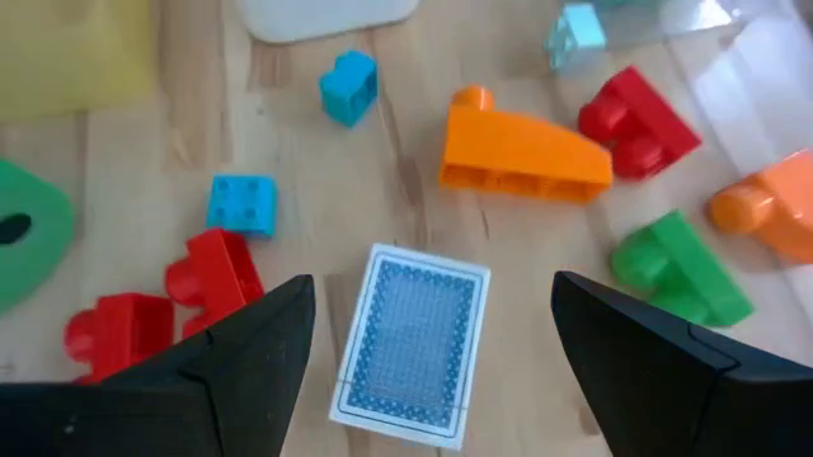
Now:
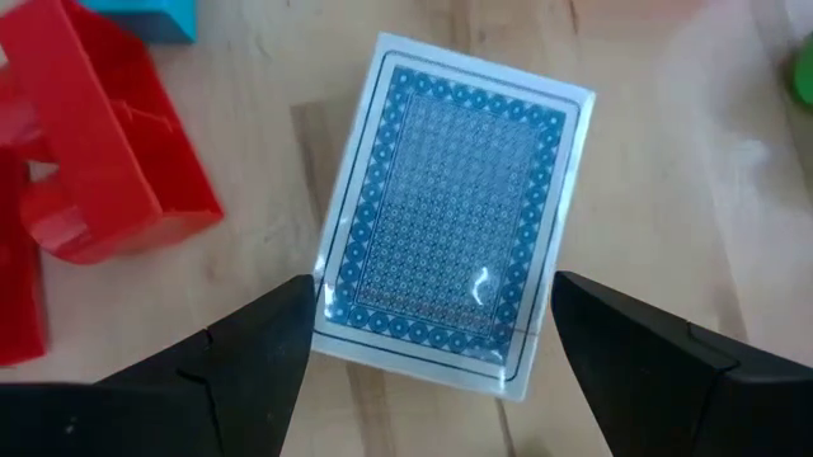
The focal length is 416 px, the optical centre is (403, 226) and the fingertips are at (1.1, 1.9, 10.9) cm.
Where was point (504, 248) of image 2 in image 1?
[445, 358]
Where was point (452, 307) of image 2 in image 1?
[417, 394]
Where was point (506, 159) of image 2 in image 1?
[443, 308]
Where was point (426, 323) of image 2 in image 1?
[403, 404]
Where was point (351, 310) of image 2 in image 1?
[361, 398]
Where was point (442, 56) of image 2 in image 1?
[408, 254]
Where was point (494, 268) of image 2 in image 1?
[440, 371]
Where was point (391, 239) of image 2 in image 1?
[382, 356]
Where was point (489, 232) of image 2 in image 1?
[435, 350]
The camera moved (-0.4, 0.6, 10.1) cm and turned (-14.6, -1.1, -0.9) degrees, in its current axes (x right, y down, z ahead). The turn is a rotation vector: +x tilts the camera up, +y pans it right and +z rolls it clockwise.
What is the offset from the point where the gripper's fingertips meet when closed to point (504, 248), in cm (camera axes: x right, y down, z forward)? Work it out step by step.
Same point in image 1: (445, 358)
Lens distortion: small
With the camera's turn undone = (445, 358) rotated by (14.6, 1.1, 0.9) degrees = (450, 249)
Shift in x = 450 - 504 = -54 px
Pixels from centre = 450 - 403 = 47 px
Depth = (focal length * move right - pixels from centre * move ahead) / shift = (416 * (-0.4) - 47 * 10.1) / (-54) = (-166.4 - 474.7) / (-54) = -641.1 / (-54) = 11.9 cm
Right of the camera = (x - centre x) * depth / focal length = (504 - 403) * 11.9 / 416 = 2.9 cm
Down from the camera = (y - centre y) * depth / focal length = (248 - 226) * 11.9 / 416 = 0.6 cm
From the fingertips = (right, down, depth) - fingertips = (2.9, 0.6, 11.9) - (1.1, 1.9, 10.9) = (1.8, -1.3, 1.0) cm
Would the fingertips close on that exact spot? maybe
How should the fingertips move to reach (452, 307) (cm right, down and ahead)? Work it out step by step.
Same point in image 1: (417, 394)
Lens distortion: small
With the camera's turn undone = (417, 394) rotated by (14.6, 1.1, 0.9) degrees = (422, 280)
Shift in x = 422 - 452 = -30 px
Pixels from centre = 422 - 403 = 19 px
Depth = (focal length * move right - pixels from centre * move ahead) / shift = (416 * (-0.4) - 19 * 10.1) / (-30) = (-166.4 - 191.9) / (-30) = -358.3 / (-30) = 11.9 cm
Right of the camera = (x - centre x) * depth / focal length = (452 - 403) * 11.9 / 416 = 1.4 cm
Down from the camera = (y - centre y) * depth / focal length = (307 - 226) * 11.9 / 416 = 2.3 cm
From the fingertips = (right, down, depth) - fingertips = (1.4, 2.3, 11.9) - (1.1, 1.9, 10.9) = (0.3, 0.4, 1.0) cm
Would the fingertips close on that exact spot? maybe
